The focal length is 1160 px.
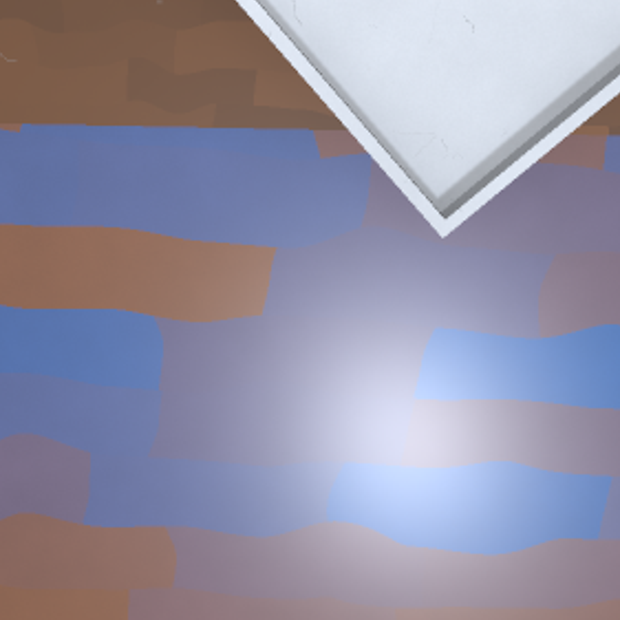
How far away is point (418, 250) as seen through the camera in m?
0.399

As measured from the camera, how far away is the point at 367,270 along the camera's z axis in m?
0.401

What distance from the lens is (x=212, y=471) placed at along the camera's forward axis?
0.424 m

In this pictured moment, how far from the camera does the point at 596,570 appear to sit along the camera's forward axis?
0.452 metres

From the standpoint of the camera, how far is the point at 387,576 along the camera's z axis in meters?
0.447

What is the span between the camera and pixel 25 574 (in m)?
0.435

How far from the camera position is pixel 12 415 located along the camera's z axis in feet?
1.346

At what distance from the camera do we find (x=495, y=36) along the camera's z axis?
370mm

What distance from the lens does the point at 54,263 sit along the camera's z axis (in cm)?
39.1
